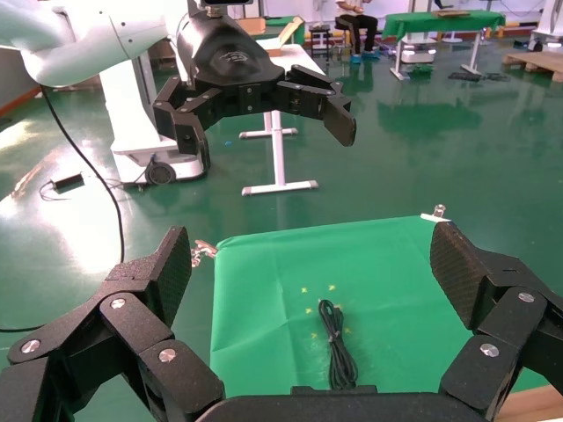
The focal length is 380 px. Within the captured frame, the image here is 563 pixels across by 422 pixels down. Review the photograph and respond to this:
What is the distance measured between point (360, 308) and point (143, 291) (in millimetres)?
688

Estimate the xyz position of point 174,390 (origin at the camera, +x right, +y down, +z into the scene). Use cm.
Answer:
(-2.0, 3.4, 7.3)

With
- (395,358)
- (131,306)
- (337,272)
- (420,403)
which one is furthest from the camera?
(337,272)

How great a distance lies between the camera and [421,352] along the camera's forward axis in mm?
658

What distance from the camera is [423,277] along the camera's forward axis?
0.808 metres

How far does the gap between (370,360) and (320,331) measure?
10.1 cm

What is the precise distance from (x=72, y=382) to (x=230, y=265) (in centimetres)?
77.7

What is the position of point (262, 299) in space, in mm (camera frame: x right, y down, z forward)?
(-38, 177, 769)

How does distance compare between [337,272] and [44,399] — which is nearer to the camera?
[44,399]

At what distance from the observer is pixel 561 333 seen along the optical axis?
0.299 feet

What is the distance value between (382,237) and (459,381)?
0.884 m

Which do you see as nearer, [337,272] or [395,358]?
[395,358]

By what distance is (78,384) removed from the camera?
0.304ft

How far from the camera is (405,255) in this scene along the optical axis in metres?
0.873

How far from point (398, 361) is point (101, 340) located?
2.106 ft

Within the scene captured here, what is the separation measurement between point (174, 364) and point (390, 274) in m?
0.790

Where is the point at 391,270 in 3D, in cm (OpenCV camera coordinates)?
(24.1, 13.0, 83.3)

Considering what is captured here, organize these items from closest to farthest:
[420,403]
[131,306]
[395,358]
[420,403] < [131,306] < [395,358]

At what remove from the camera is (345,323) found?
0.713m

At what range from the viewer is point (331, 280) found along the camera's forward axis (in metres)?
0.813

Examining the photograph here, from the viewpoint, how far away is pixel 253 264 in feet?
2.816

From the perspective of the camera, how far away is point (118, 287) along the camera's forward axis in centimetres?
10.8

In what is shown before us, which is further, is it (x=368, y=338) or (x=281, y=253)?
(x=281, y=253)
